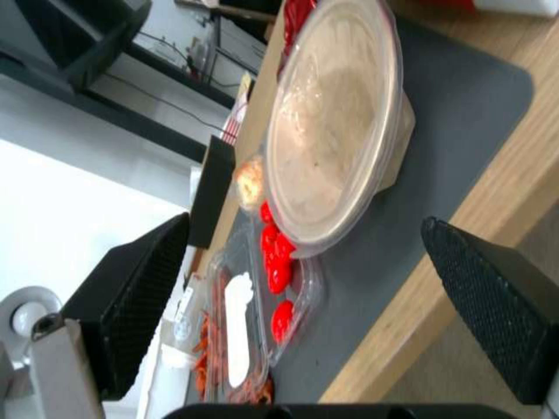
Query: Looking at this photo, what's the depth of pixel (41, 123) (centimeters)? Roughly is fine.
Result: 80 centimeters from the camera.
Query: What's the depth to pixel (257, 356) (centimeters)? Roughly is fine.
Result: About 33 centimeters.
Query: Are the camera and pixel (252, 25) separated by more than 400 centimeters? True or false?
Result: False
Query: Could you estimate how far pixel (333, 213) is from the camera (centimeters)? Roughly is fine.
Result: Estimated at 18 centimeters.
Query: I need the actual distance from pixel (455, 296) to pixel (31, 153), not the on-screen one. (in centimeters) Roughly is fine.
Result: approx 96 centimeters
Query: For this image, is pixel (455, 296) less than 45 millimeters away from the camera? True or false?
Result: False
